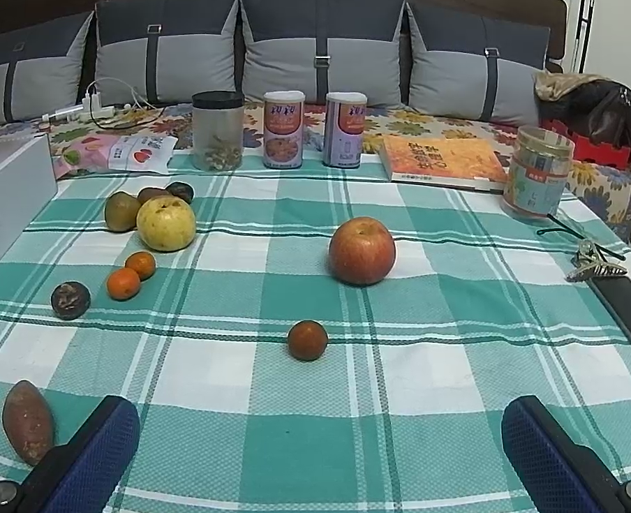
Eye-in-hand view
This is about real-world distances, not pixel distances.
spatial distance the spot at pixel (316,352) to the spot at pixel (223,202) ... 30.8 centimetres
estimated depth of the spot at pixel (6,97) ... 126.1 centimetres
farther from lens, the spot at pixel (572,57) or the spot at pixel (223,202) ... the spot at pixel (572,57)
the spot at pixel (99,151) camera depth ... 63.5 centimetres
